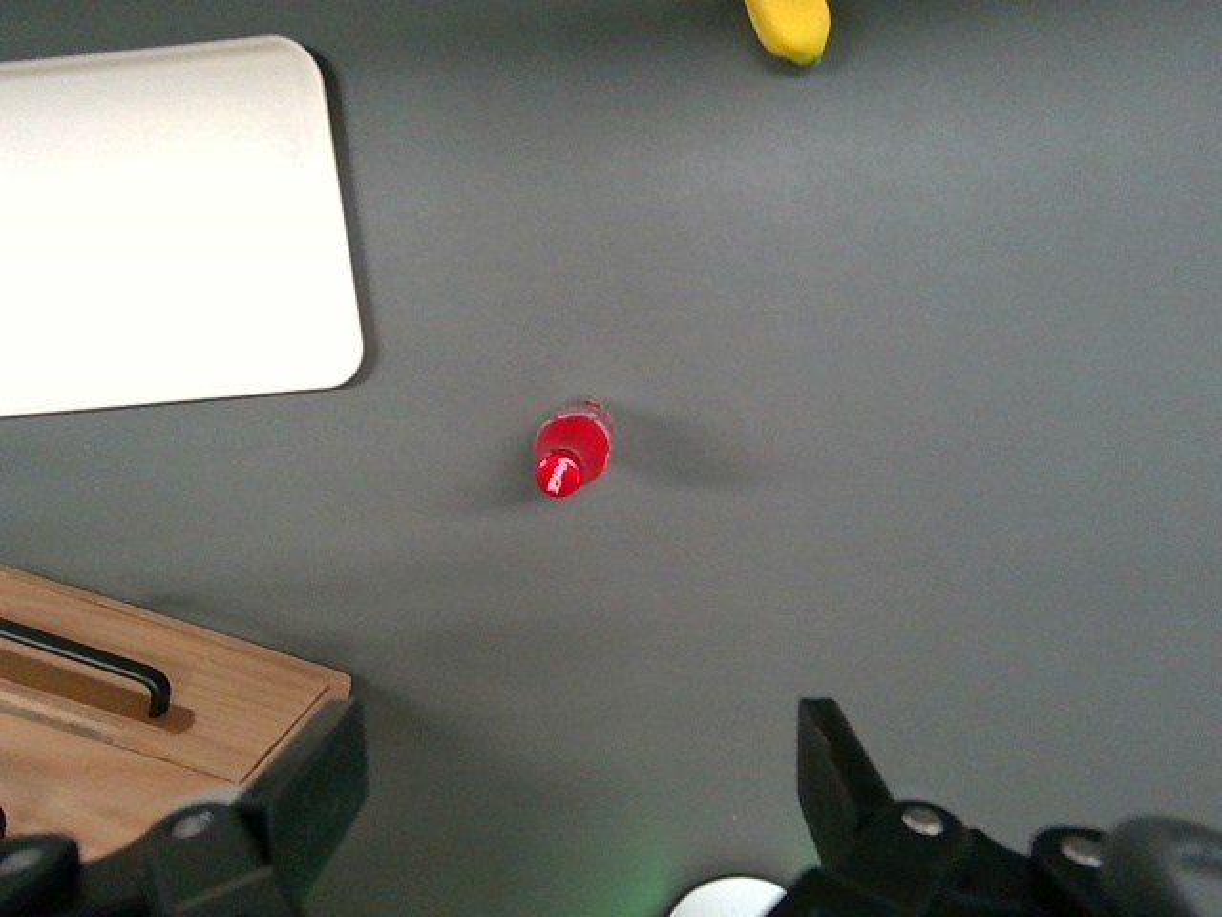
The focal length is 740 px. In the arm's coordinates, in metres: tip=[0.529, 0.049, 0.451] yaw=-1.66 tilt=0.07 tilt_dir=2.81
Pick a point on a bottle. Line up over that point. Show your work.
Bottle: at (575, 438)
Where the gripper would land: (619, 415)
Error right in the image: about -0.028 m
Error up in the image: about -0.001 m
Image right, in the arm's axes = (cos(yaw), sin(yaw)) = (cos(-1.66), sin(-1.66)) = (-0.089, -0.996)
Image up, in the arm's axes = (-sin(yaw), cos(yaw)) = (0.996, -0.089)
Move = error right * image right + error up * image up = -0.028 * (-0.089, -0.996) + (-0.001) * (0.996, -0.089) = (0.001, 0.028) m
New position = tip + move = (0.529, 0.049) + (0.001, 0.028) = (0.530, 0.077) m
Length of the move = sqrt(0.001^2 + 0.028^2) = 0.028 m
Lined up already (within 0.02 m)? 0.028 >= 0.02, so no
